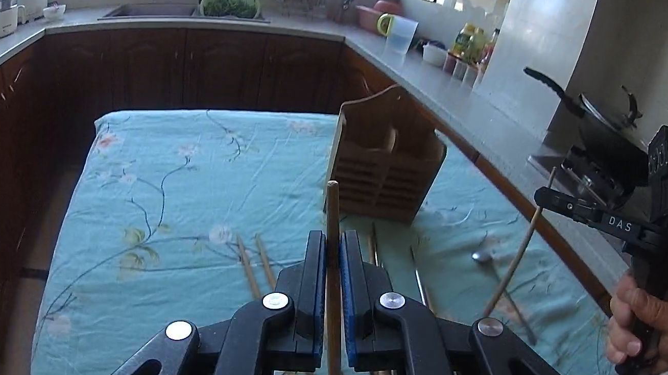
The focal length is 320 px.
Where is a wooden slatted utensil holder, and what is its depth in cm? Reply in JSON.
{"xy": [394, 164], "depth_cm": 42.5}
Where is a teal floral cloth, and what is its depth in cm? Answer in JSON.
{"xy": [170, 188], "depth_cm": 44.3}
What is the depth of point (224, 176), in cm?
49.1
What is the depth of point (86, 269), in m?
0.291
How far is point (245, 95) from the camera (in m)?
1.326
